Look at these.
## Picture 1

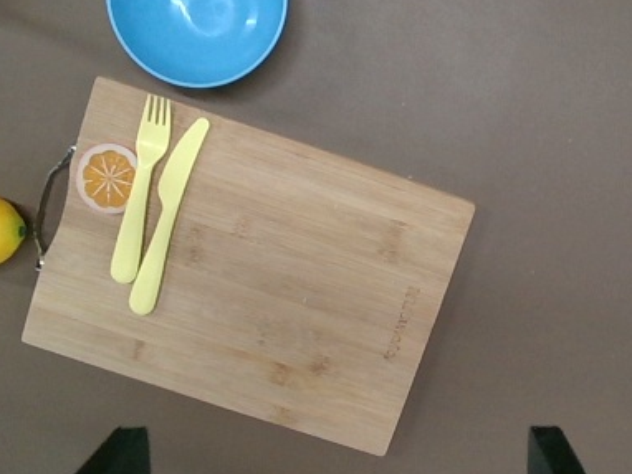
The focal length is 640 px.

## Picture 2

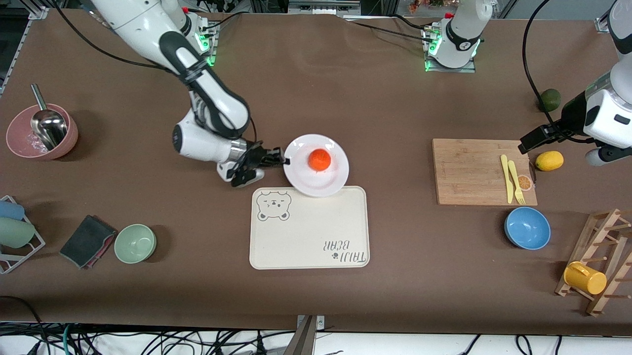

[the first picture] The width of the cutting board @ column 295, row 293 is 0.33 m.
